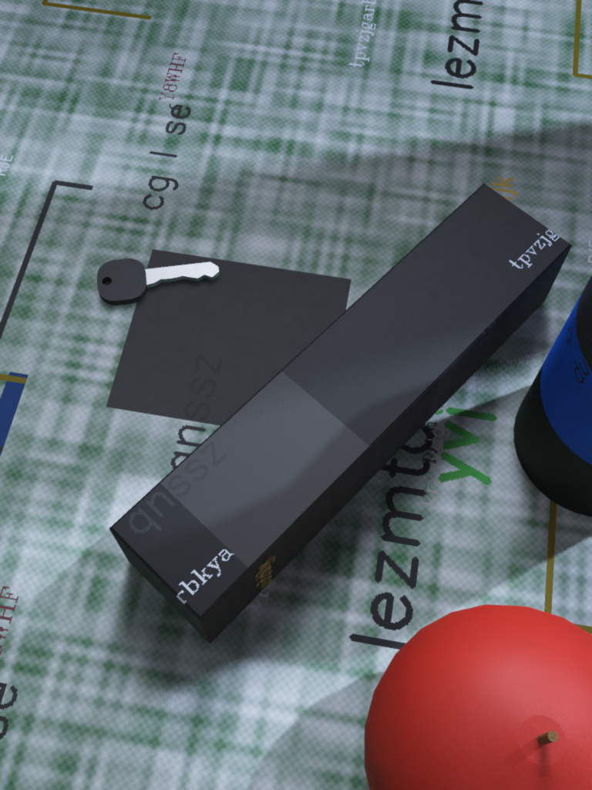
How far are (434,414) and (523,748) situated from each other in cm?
14.5

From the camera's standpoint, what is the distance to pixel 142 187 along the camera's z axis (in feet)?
1.268

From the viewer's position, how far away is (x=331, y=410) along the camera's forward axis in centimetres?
29.7

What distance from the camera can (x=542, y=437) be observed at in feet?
1.001

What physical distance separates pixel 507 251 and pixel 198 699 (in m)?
0.190

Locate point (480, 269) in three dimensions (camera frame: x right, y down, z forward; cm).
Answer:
(6.7, -4.5, 32.2)

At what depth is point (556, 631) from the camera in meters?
0.242

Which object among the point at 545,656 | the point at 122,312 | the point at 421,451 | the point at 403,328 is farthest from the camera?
the point at 122,312

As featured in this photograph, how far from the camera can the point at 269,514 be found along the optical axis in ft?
0.922

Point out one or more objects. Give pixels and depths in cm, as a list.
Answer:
- box (338, 412): 29.7 cm

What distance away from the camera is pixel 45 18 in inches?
16.94

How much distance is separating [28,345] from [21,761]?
0.153 m

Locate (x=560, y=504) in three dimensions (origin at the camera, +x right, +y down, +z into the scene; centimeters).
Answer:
(9.6, 4.0, 32.4)

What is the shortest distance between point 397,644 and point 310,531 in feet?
0.158

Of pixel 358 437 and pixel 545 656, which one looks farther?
pixel 358 437

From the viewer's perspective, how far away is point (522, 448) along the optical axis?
0.326m

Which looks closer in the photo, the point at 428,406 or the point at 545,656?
the point at 545,656

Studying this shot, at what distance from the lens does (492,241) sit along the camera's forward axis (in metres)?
0.327
